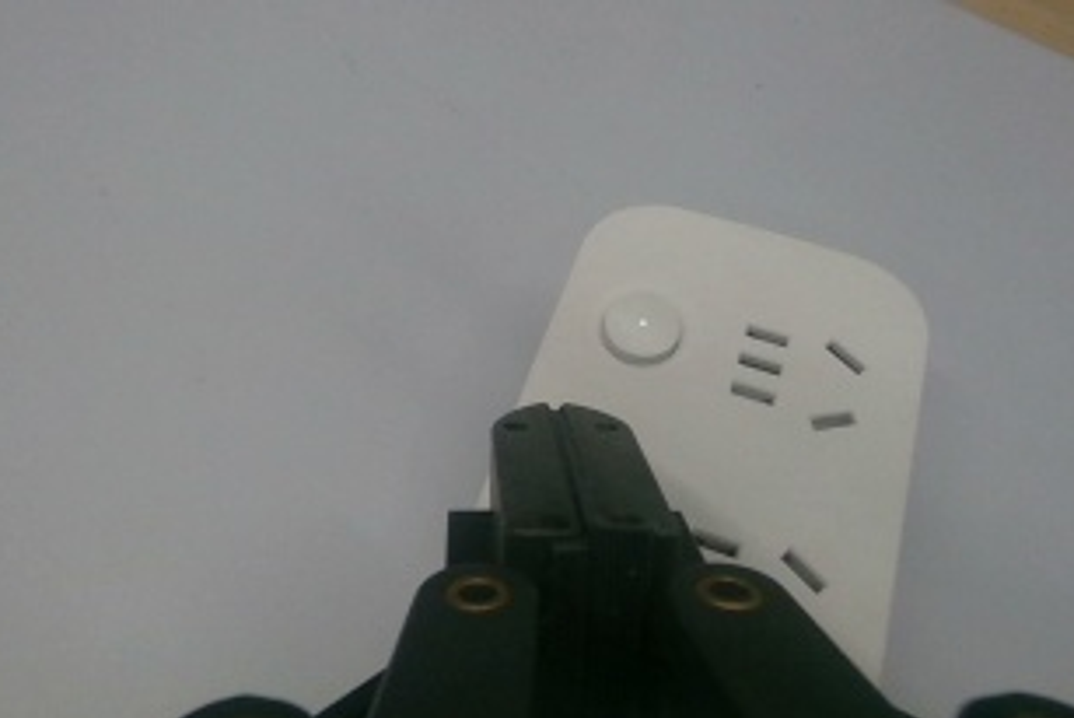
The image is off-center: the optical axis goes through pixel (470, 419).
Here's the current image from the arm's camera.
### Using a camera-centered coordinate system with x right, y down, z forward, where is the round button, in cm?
(3.0, -1.7, 13.9)

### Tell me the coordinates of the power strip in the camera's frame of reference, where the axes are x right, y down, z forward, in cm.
(4.8, -1.5, 13.8)

